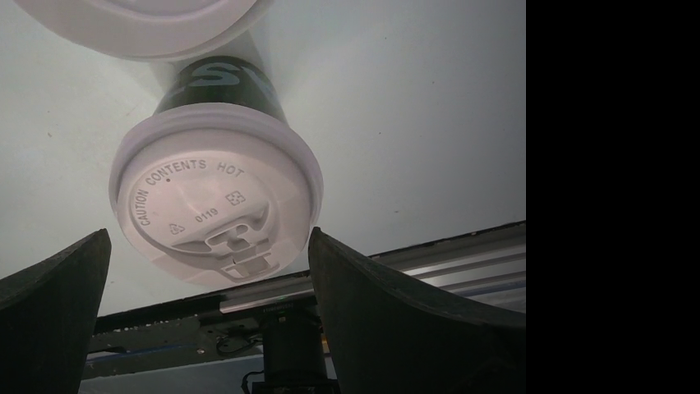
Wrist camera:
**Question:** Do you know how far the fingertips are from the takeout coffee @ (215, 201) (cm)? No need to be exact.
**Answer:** 2

